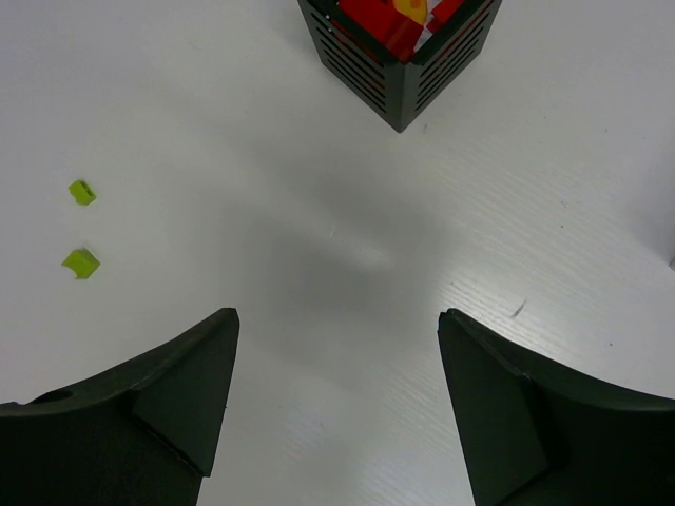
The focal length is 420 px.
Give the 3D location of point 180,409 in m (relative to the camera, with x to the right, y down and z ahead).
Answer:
(-0.038, 0.035, 0.096)

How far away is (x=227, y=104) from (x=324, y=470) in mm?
264

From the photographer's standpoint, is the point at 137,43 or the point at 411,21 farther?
the point at 137,43

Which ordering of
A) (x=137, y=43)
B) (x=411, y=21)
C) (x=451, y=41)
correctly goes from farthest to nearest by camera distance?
(x=137, y=43), (x=411, y=21), (x=451, y=41)

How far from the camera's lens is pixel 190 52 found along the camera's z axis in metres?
0.292

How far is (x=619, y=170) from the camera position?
0.852ft

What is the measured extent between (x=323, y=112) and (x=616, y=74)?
0.188 m

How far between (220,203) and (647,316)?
0.290 metres

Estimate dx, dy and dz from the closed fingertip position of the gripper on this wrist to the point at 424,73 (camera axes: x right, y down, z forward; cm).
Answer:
(4.2, -11.3, 5.4)

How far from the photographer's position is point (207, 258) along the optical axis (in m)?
0.293

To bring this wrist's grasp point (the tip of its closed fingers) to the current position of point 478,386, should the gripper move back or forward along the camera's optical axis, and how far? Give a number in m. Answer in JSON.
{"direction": "back", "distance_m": 0.042}

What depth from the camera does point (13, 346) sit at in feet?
1.029

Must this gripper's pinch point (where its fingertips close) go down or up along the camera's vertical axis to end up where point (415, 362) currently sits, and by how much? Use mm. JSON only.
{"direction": "down", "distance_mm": 48}

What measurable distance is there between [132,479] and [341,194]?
0.226 metres

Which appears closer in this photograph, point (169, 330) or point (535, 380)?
point (535, 380)

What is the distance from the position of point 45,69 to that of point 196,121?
0.127 m

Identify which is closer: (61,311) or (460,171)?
(460,171)

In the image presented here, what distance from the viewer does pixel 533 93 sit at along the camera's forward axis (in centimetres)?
26.5

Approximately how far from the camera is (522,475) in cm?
8.2

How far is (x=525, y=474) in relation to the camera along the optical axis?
0.264 ft

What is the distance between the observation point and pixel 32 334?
31.1cm

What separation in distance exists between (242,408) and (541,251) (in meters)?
0.230

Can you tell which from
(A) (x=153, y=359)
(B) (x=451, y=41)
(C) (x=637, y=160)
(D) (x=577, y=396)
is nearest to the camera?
(D) (x=577, y=396)

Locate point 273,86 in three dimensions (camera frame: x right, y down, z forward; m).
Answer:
(-0.049, -0.118, 0.285)

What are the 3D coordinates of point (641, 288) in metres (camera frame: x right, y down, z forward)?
(0.187, 0.019, 0.259)

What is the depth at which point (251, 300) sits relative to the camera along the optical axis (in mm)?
290

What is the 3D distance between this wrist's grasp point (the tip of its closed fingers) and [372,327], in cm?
13.5
